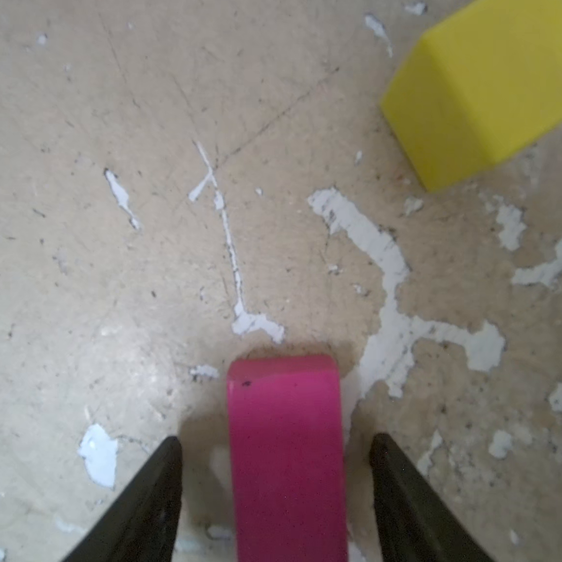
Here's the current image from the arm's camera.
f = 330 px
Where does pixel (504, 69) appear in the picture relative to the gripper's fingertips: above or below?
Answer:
In the picture, pixel (504, 69) is above the gripper's fingertips.
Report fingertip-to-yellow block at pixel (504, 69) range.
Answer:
My estimate: 104 mm.
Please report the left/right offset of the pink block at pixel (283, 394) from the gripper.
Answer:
Roughly 3 mm to the right for the pink block at pixel (283, 394).
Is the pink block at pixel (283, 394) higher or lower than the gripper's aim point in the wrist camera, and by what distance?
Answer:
Estimate: 23 mm up.
